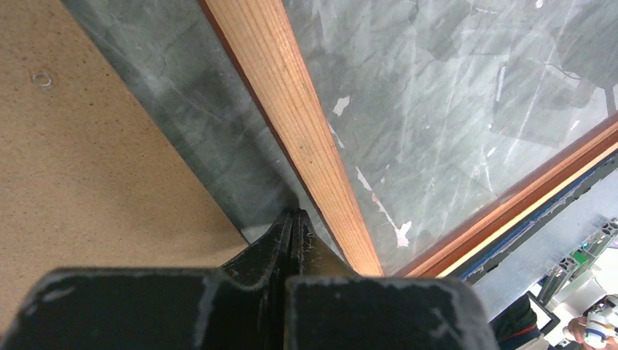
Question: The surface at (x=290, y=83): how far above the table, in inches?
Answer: 0.6 inches

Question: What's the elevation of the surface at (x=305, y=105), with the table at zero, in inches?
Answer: 0.7 inches

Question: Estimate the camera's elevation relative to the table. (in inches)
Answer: 3.8 inches

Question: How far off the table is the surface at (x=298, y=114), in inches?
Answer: 0.7 inches

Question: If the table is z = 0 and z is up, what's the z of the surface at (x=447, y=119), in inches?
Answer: 0.0 inches

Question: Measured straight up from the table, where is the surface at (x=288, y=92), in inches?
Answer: 0.6 inches

